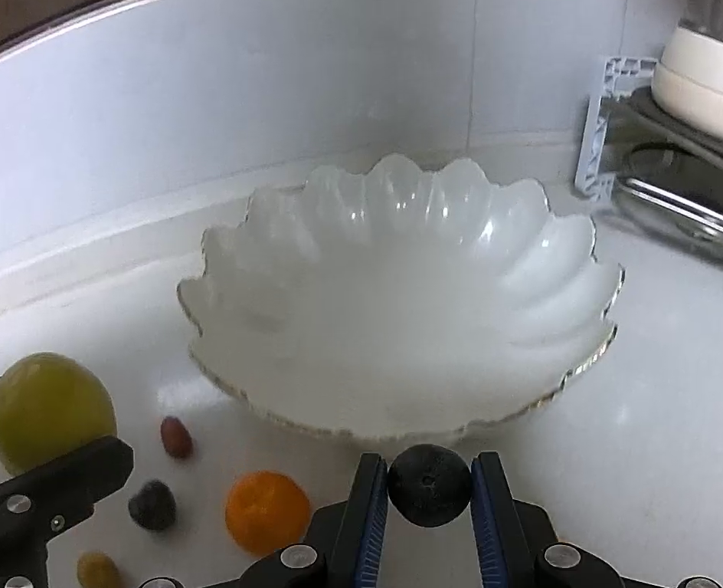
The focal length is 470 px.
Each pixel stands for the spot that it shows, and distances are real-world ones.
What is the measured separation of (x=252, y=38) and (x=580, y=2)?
1.077 feet

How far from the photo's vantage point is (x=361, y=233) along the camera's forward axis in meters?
0.398

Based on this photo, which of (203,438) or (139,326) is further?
(139,326)

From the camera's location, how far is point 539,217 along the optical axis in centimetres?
34.8

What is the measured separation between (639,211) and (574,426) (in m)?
0.323

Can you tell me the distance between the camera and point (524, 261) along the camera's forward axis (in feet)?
1.154

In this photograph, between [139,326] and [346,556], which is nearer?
[346,556]

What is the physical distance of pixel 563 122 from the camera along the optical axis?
0.479 metres

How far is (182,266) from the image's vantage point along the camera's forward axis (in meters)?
0.433

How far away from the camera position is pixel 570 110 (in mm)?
471

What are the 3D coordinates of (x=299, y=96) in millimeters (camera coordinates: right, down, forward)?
(-61, -181, 404)

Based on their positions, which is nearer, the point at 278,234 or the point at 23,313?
the point at 278,234

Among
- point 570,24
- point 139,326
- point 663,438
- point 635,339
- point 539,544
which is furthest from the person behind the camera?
point 570,24

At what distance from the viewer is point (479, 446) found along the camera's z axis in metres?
0.259

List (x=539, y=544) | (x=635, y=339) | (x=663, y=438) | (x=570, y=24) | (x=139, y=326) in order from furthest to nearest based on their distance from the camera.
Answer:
(x=570, y=24), (x=139, y=326), (x=635, y=339), (x=663, y=438), (x=539, y=544)

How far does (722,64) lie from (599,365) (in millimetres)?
274

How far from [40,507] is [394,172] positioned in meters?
0.363

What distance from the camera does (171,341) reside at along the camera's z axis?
1.159ft

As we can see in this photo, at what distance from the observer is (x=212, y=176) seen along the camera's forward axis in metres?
0.429

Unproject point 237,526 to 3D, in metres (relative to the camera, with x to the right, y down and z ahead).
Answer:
(-0.064, 0.110, 0.205)

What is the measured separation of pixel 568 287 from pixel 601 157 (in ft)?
0.711

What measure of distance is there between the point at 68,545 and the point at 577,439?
0.325 metres

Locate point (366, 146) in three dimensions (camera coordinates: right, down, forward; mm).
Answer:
(2, -146, 453)
